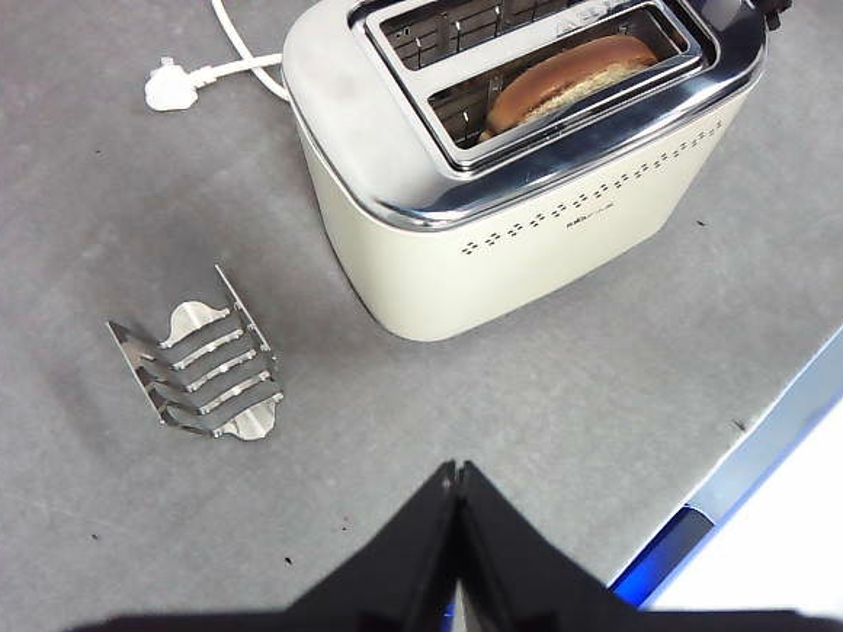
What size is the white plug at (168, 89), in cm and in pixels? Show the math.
Real size ≈ 4.1 cm
Endpoints: (152, 108), (185, 72)
Size in the image = √((185 − 152)² + (108 − 72)²) = 49 px
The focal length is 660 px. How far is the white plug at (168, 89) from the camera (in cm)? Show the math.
Distance = focal length × real size ÷ size in the image = 660 × 4.1 ÷ 49 = 55.2 cm
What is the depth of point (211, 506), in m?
0.436
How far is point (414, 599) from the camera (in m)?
0.082
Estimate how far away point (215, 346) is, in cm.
47.5
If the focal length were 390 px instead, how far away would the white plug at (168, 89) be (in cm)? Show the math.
Distance = focal length × real size ÷ size in the image = 390 × 4.1 ÷ 49 = 32.6 cm
